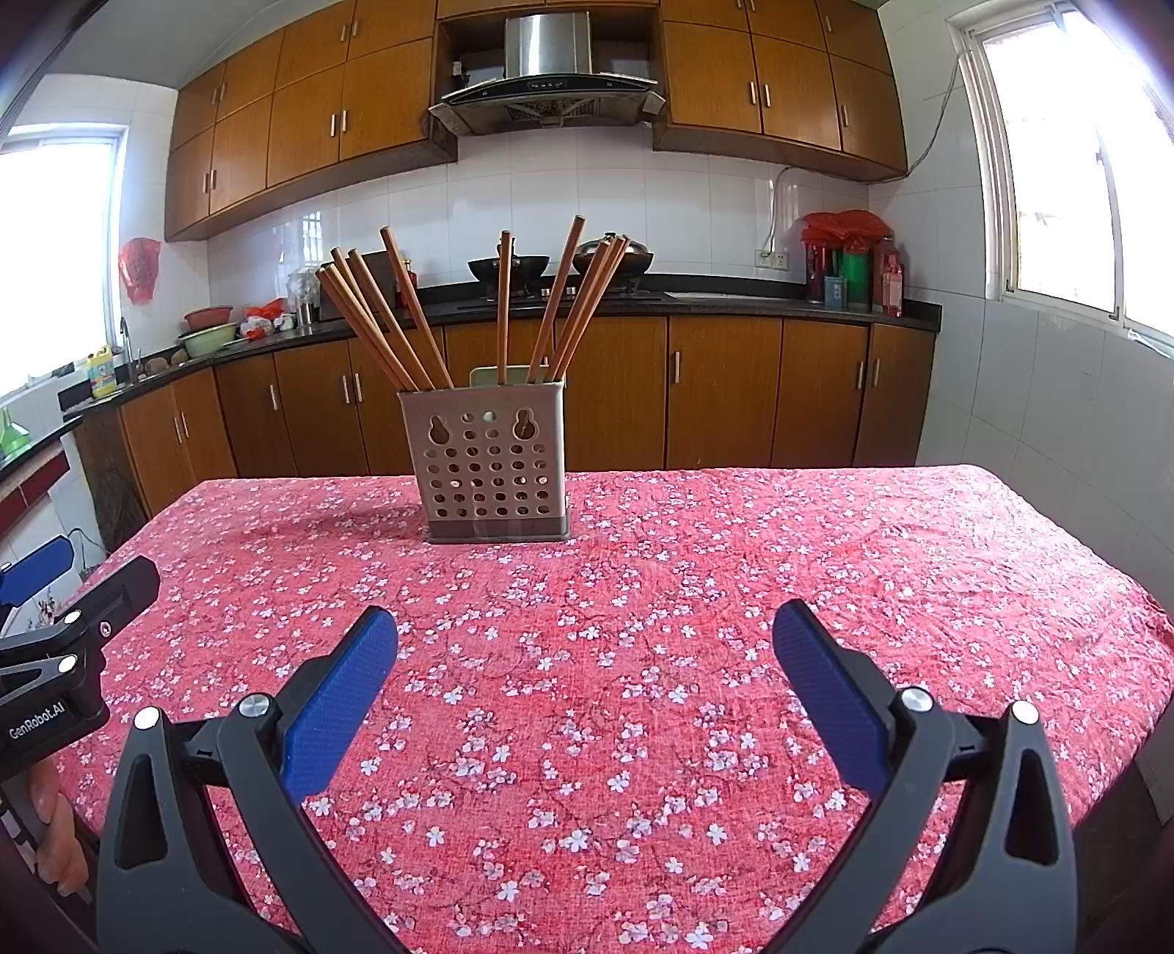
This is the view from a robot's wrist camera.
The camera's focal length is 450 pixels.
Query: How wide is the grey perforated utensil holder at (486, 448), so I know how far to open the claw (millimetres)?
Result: 125 millimetres
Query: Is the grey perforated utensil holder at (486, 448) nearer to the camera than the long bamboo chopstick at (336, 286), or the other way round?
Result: the long bamboo chopstick
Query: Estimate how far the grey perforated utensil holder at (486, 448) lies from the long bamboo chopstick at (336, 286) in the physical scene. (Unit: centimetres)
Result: 17.0 centimetres
